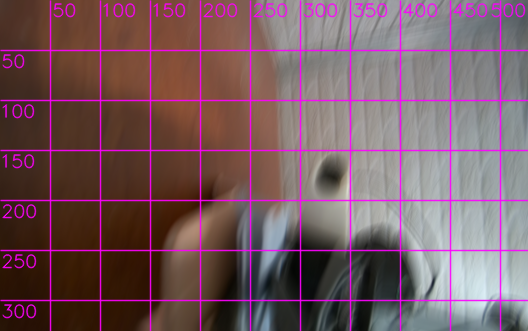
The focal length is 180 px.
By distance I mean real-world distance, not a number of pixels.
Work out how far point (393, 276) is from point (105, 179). Around 30.0 cm
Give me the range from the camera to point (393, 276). Around 22.6 cm
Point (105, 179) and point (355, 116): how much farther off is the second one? Around 51.8 cm
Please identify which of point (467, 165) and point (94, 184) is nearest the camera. Point (94, 184)
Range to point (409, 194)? Around 56.8 cm
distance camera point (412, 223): Around 56.7 cm
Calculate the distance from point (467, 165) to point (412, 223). Around 20.8 cm
